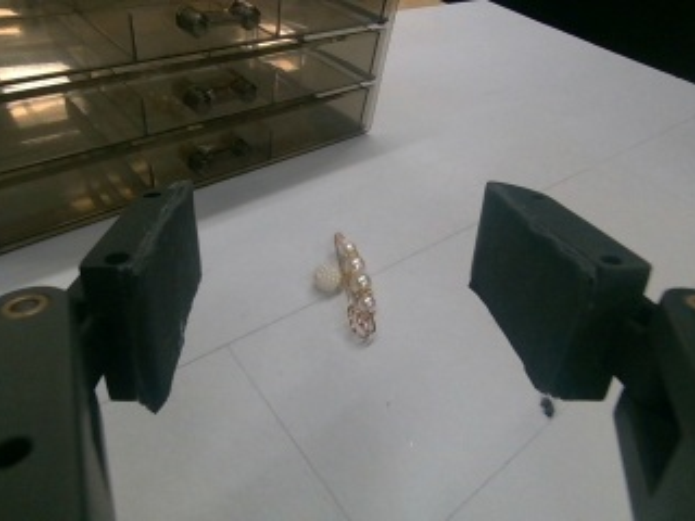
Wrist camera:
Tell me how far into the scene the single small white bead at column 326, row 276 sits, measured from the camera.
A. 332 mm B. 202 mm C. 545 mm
B. 202 mm
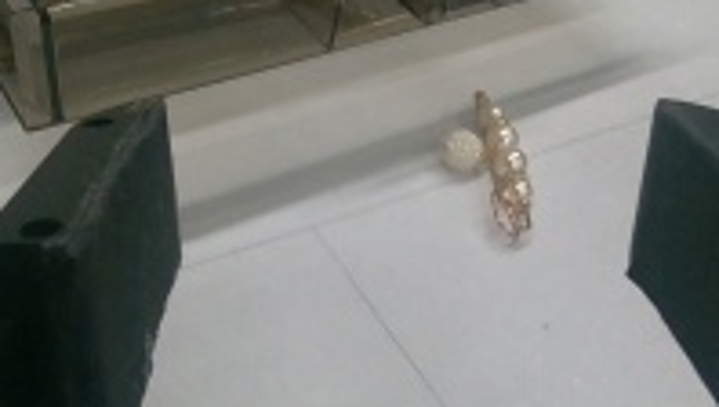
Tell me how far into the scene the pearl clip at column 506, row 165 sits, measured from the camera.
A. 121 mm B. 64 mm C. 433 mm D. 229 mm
D. 229 mm
